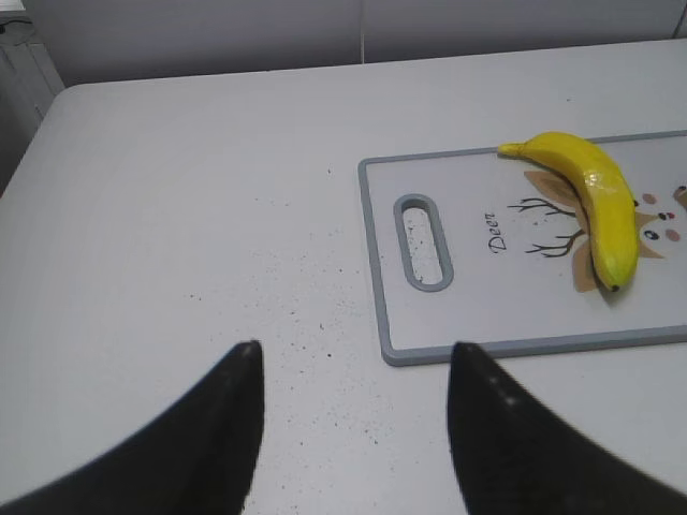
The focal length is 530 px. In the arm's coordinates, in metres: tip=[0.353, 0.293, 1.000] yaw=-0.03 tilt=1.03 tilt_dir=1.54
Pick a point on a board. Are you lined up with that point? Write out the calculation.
Board: pixel (472, 311)
Going straight down, the gripper lands: below the image
Offset right in the image ≈ 0.097 m
Offset up in the image ≈ 0.167 m
Image right, in the arm's axes = (cos(yaw), sin(yaw)) = (cos(-0.03), sin(-0.03)) = (1.000, -0.030)
Image up, in the arm's axes = (-sin(yaw), cos(yaw)) = (0.030, 1.000)
Move = offset right · image right + offset up · image up = 0.097 · (1.000, -0.030) + 0.167 · (0.030, 1.000) = (0.102, 0.164) m
Target = tip + move = (0.353, 0.293) + (0.102, 0.164) = (0.455, 0.457) m
Distance to move = √(0.102² + 0.164²) = 0.193 m
Lined up (within 0.02 m)? 0.193 ≥ 0.02, so no
